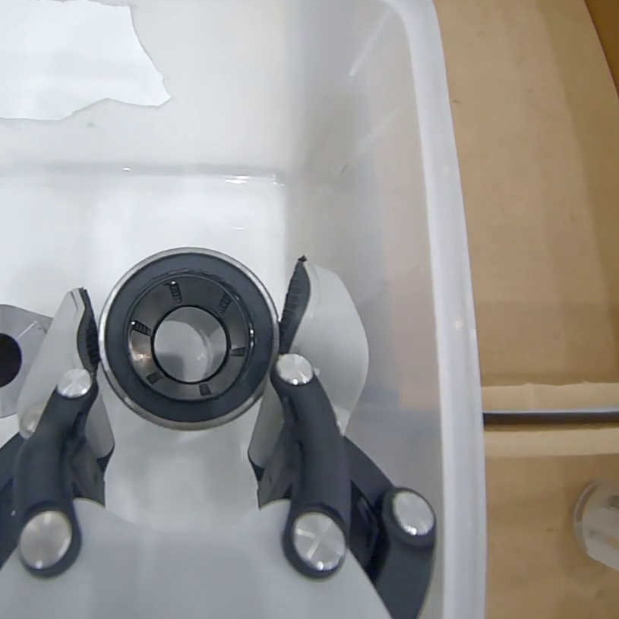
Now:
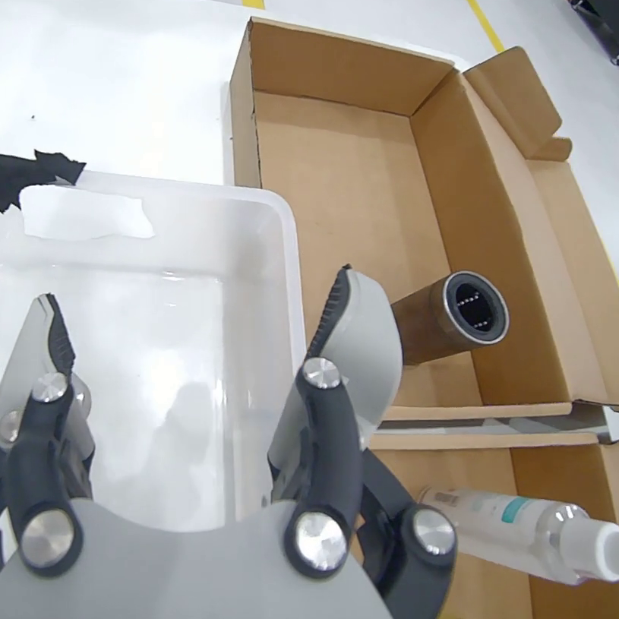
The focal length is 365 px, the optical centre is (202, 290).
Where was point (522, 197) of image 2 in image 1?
out of view
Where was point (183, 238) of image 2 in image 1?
[218, 99]
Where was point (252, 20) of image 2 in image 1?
out of view
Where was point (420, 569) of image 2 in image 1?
on the gripper
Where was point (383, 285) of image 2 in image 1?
[538, 183]
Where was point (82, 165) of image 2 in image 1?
out of view
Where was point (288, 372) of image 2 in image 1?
[422, 325]
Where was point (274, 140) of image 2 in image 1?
out of view
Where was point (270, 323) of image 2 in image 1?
[375, 234]
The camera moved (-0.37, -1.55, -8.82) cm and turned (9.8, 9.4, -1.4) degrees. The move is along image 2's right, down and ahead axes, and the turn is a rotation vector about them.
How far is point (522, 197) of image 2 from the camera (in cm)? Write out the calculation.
In image 1: out of view, so can't triangulate
Estimated depth ~ 32.1 cm
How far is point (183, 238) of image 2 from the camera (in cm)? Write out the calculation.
In image 1: (218, 99)
Lens distortion: small
Without the rotation = (218, 99) rotated by (-9.8, -9.4, 1.4) degrees = (162, 172)
Parallax in y = 172 - 238 = -66 px
Pixels from centre = 172 - 290 = -118 px
Depth = (focal length * move down - pixels from centre * move ahead) / parallax = (365 * (-1.55) - (-118) * (-8.82)) / (-66) = (-565.75 - 1040.76) / (-66) = -1606.51 / (-66) = 24.3 cm
